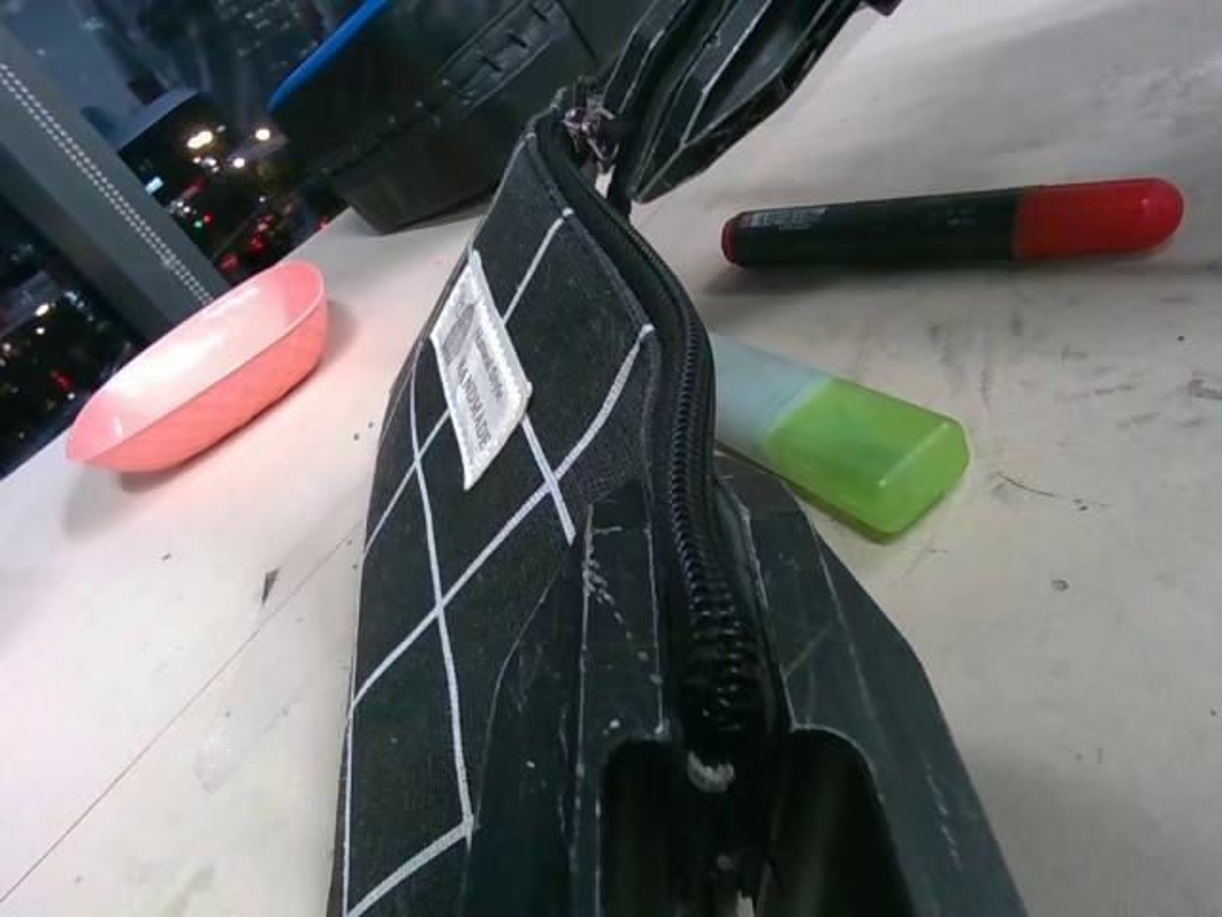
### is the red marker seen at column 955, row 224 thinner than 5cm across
Yes

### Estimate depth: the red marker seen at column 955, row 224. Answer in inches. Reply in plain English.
In camera coordinates, the red marker seen at column 955, row 224 has a depth of 7.6in.

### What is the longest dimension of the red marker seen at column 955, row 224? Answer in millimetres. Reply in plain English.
Measured along its longest side, the red marker seen at column 955, row 224 is about 121mm.

